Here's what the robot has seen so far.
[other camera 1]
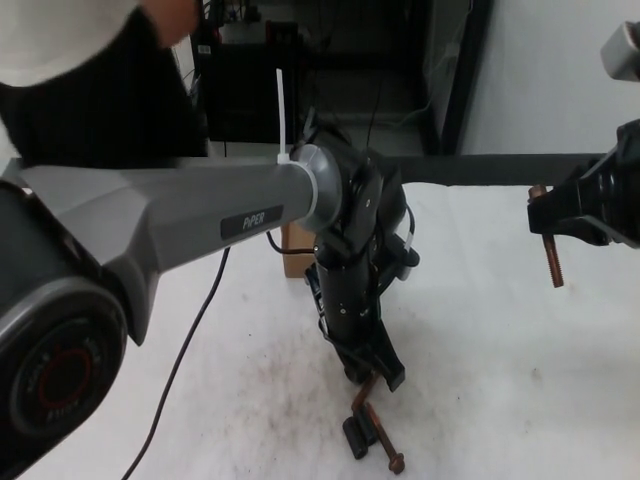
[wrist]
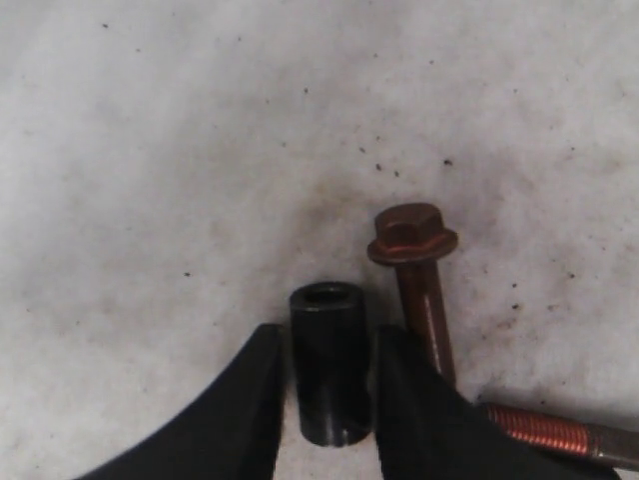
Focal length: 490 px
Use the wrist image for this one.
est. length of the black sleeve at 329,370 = 1.4 inches
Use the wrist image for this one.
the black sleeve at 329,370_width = 0.7 inches
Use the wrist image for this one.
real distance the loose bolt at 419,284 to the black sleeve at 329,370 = 1.1 inches
